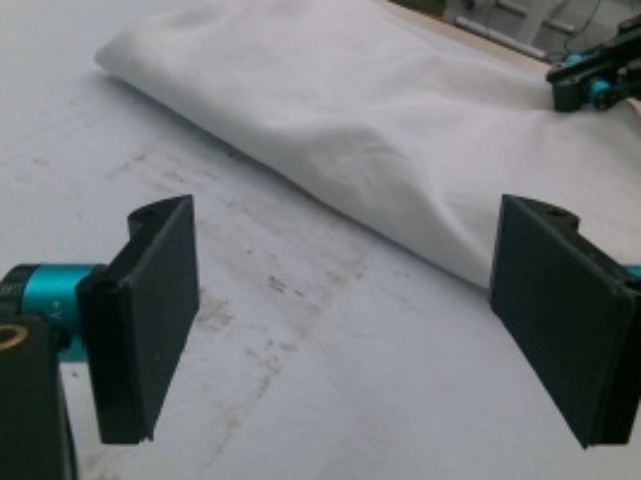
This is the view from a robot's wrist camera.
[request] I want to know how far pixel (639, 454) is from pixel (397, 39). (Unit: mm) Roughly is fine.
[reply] about 314 millimetres
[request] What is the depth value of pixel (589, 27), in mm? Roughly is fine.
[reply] about 2858 millimetres
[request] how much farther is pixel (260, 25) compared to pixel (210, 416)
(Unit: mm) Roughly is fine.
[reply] about 194 millimetres
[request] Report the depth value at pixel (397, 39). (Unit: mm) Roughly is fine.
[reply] about 397 millimetres
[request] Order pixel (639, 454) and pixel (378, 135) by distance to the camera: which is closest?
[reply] pixel (639, 454)
